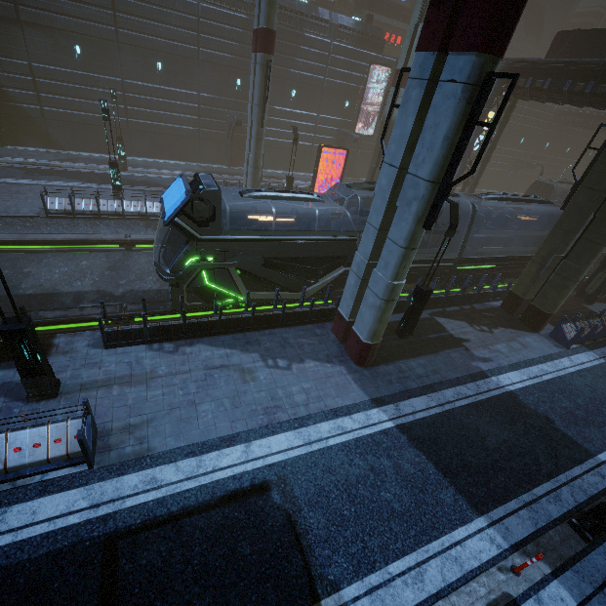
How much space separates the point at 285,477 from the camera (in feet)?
25.5

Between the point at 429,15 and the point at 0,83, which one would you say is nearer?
the point at 429,15

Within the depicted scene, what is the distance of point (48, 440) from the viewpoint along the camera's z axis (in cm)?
693

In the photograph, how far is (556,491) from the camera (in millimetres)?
8831

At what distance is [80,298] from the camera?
13.4 metres

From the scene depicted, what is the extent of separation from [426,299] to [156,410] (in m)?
10.1

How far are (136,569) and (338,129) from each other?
3788 centimetres

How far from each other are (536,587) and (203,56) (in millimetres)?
36054

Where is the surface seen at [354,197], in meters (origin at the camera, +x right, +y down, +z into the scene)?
(5.11, -10.42, 30.90)

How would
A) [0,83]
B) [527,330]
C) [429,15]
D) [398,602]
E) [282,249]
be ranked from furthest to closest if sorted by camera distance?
1. [0,83]
2. [527,330]
3. [282,249]
4. [429,15]
5. [398,602]

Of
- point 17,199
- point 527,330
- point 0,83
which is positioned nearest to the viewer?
point 527,330

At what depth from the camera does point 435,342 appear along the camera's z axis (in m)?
13.6

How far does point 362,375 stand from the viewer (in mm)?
11154

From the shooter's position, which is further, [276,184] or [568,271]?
[276,184]

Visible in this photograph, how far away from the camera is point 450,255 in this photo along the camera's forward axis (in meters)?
15.9

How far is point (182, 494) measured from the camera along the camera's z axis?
7052mm

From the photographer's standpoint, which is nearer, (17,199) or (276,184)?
(17,199)

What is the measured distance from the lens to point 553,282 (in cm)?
1470

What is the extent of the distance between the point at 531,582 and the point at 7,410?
1299cm

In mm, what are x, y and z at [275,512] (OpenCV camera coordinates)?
(-622, 4765, 7095)

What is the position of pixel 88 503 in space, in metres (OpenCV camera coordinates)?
(-4.56, 4.25, 6.59)

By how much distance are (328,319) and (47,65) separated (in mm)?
29287

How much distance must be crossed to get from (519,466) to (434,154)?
9.13 metres
